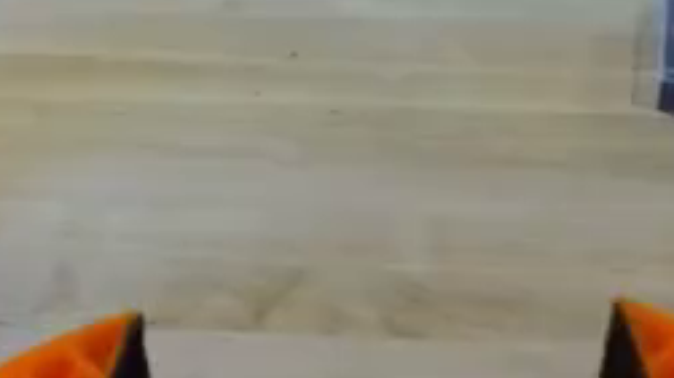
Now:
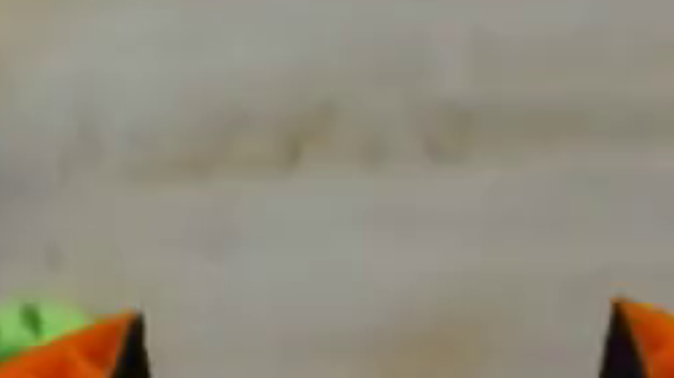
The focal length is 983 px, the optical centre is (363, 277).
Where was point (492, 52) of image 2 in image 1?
[451, 239]
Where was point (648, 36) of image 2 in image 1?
[591, 239]
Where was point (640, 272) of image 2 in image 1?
out of view
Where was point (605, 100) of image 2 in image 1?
[551, 292]
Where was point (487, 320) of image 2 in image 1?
out of view
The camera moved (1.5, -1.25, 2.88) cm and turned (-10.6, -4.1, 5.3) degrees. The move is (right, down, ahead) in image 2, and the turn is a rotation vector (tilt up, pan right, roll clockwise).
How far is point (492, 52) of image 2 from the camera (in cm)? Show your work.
Same point in image 1: (451, 239)
Lens distortion: small
Corrected for the turn = (451, 239) rotated by (10.6, 4.1, -5.3) degrees = (513, 41)
Disparity in x = 513 − 492 = 21 px
Pixels from centre = 513 − 363 = 150 px
Depth = (focal length × move right − pixels from centre × move ahead) / disparity = (983 × 1.5 − 150 × 2.88) / 21 = (1474.5 − 432) / 21 = 1042.5 / 21 = 49.6 cm
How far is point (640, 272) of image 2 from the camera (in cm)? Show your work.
Same point in image 1: out of view, so can't triangulate
Depth by eye ≈ 42.9 cm
